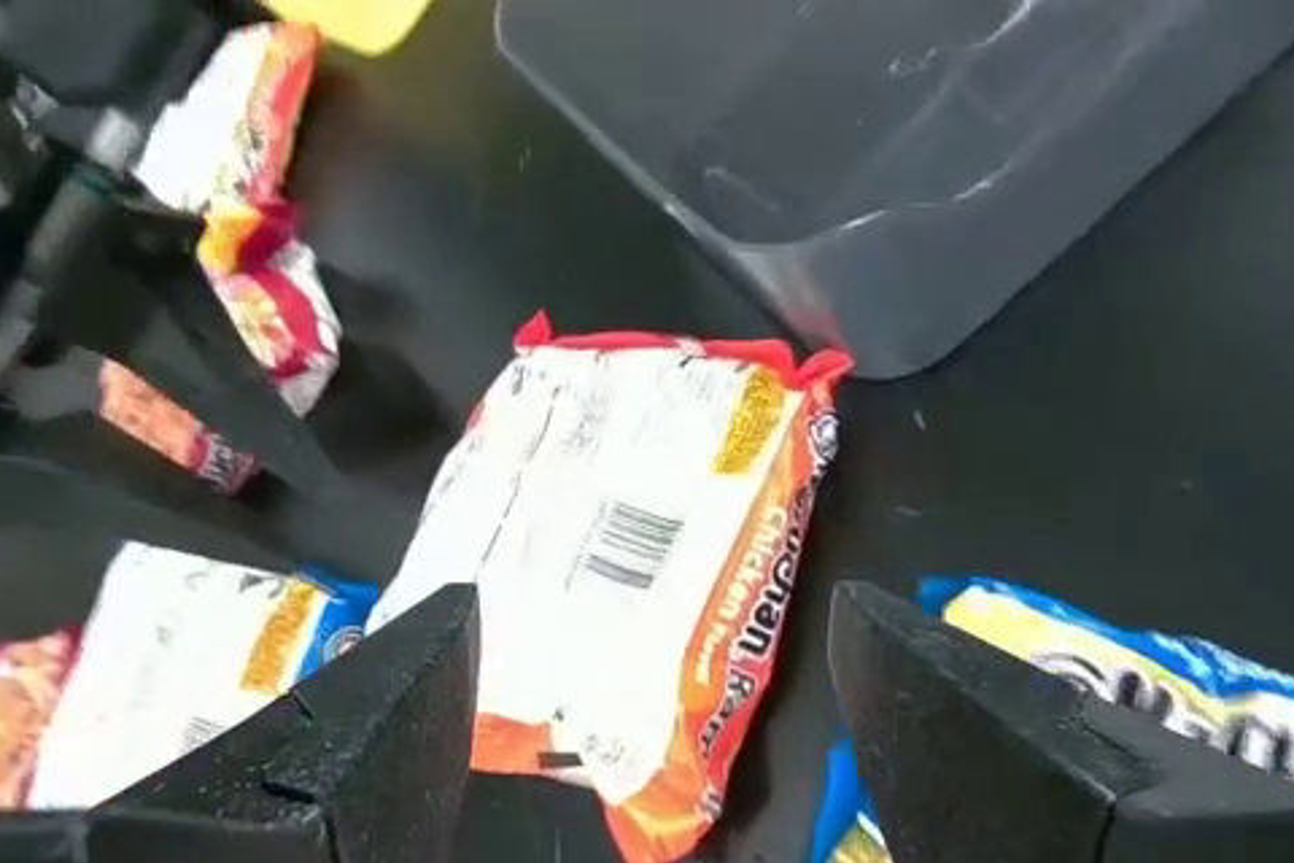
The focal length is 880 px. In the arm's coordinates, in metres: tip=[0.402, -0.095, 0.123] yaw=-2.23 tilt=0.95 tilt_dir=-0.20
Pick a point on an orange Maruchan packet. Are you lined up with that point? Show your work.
Orange Maruchan packet: pixel (618, 502)
Where the gripper would land, going straight down: (912, 754)
Error right in the image: about -0.053 m
Error up in the image: about 0.059 m
Image right, in the arm's axes = (cos(yaw), sin(yaw)) = (cos(-2.23), sin(-2.23)) = (-0.612, -0.790)
Image up, in the arm's axes = (-sin(yaw), cos(yaw)) = (0.790, -0.612)
Move = error right * image right + error up * image up = -0.053 * (-0.612, -0.790) + 0.059 * (0.790, -0.612) = (0.079, 0.006) m
Target = tip + move = (0.402, -0.095) + (0.079, 0.006) = (0.481, -0.089) m
Distance to move = sqrt(0.079^2 + 0.006^2) = 0.079 m
Lined up (within 0.02 m)? 0.079 >= 0.02, so no
